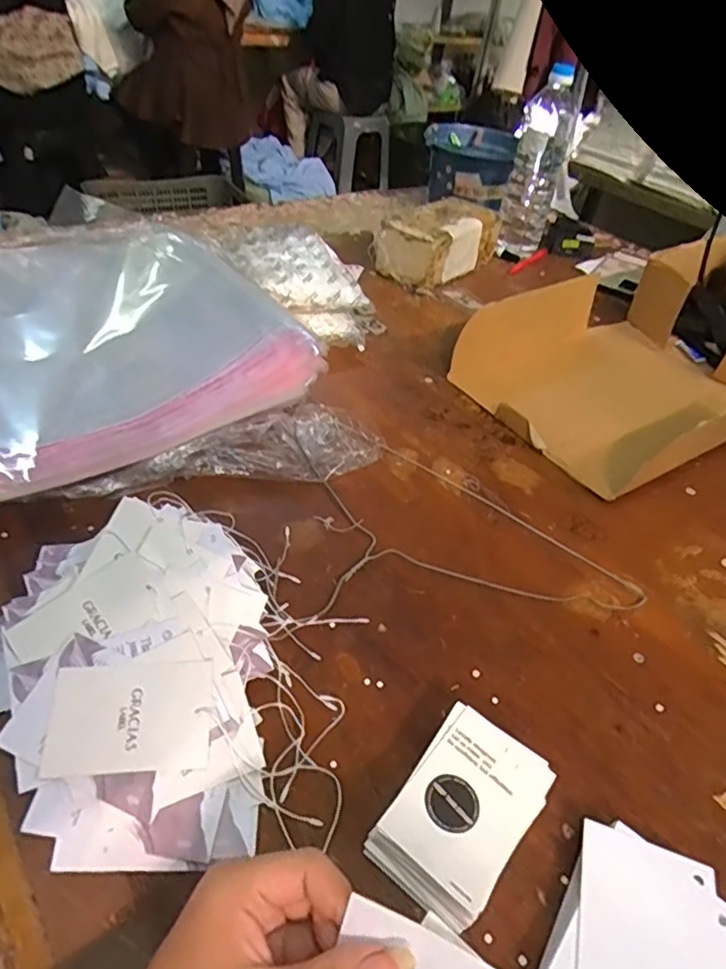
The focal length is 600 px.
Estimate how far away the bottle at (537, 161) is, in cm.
93.1
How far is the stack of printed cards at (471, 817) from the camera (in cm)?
33.7
